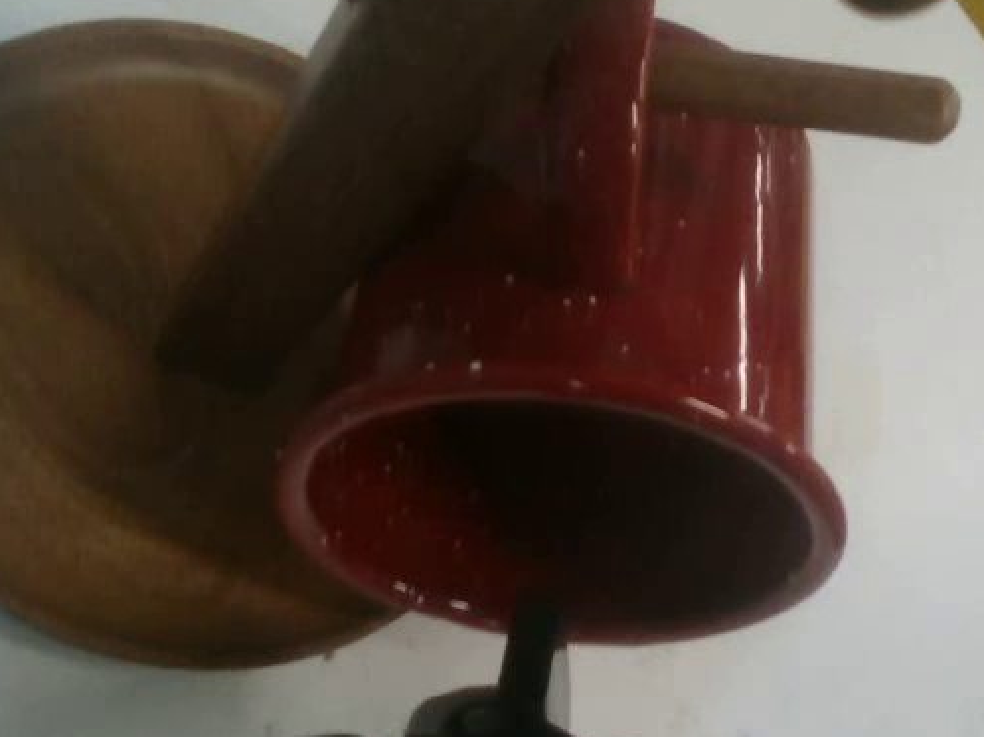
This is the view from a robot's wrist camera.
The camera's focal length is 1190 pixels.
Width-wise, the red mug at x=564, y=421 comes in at 3.6 in.
